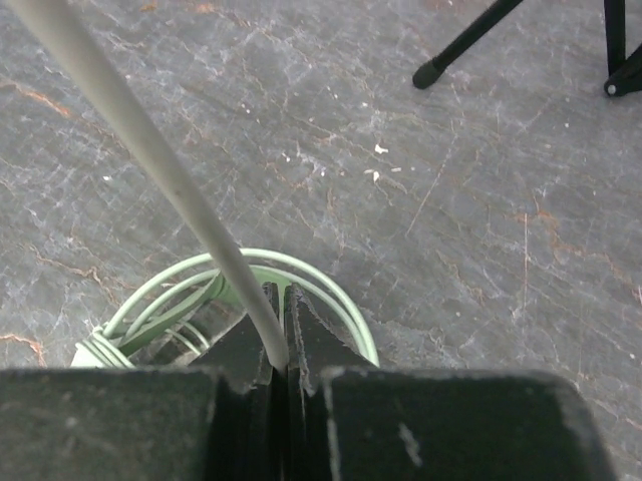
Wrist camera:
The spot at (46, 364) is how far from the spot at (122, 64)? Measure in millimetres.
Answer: Close to 273 millimetres.
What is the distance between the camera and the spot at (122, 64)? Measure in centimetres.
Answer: Estimated at 39.2 centimetres.
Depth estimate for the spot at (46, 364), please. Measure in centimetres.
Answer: About 29.4 centimetres from the camera.
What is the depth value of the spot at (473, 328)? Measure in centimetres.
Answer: Approximately 31.0 centimetres.
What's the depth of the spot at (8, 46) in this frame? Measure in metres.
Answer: Roughly 0.400 metres from the viewpoint.
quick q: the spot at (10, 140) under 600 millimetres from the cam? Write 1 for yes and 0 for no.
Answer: 1
